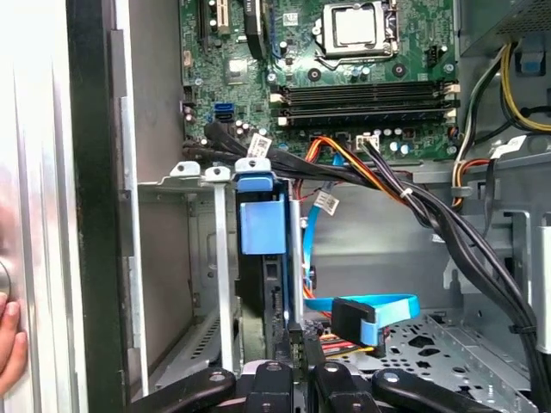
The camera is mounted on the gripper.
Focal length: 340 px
[request] What is the range offset of the spot at pixel <213, 73> behind the spot at pixel <343, 144>? Use centimetres. Format: JSON
[reply] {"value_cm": 4.1}
[request] How far is it from the spot at pixel <288, 129> over to the spot at pixel <213, 73>? Use centimetres. Format: JSON
[reply] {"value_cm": 8.5}
[request] Depth to the spot at pixel <288, 129>, please. Use centimetres. Format: JSON
[reply] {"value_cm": 30.4}
[request] how far the spot at pixel <387, 141> from the spot at pixel <343, 144>
Use centimetres. Format: JSON
[reply] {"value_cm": 5.6}
[request] Out of the spot at pixel <387, 141> and the spot at pixel <154, 262>, which is closer in? Format: JSON
[reply] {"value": "spot at pixel <154, 262>"}
[request] Depth of the spot at pixel <355, 75> from the viewer? Use centimetres. Format: JSON
[reply] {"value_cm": 29.7}
[request] The spot at pixel <381, 206> is how far from the camera? Use centimetres. Format: JSON
[reply] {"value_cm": 32.0}
